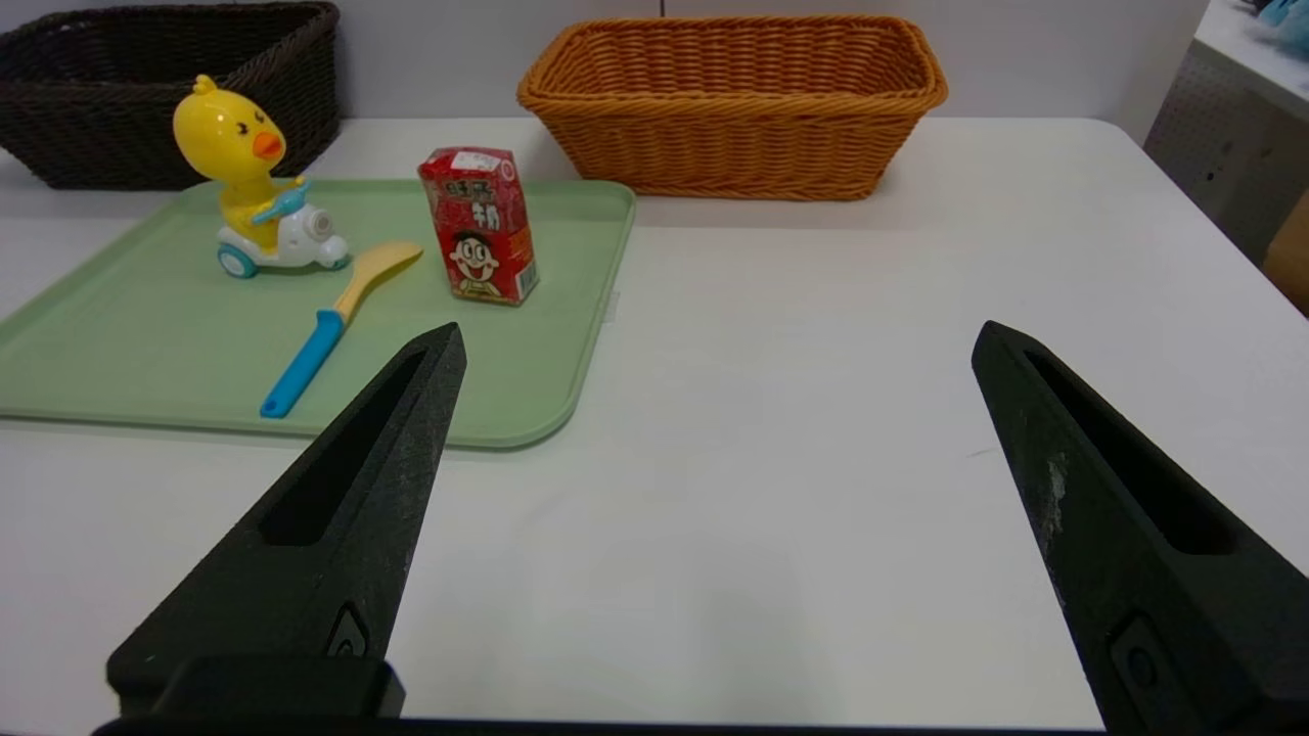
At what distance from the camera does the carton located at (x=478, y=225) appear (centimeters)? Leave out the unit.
38.3
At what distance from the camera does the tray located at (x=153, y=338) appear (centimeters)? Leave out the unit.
41.1
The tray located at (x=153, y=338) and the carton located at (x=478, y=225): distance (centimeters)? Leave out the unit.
22.3
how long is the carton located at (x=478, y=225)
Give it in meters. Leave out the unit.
0.093
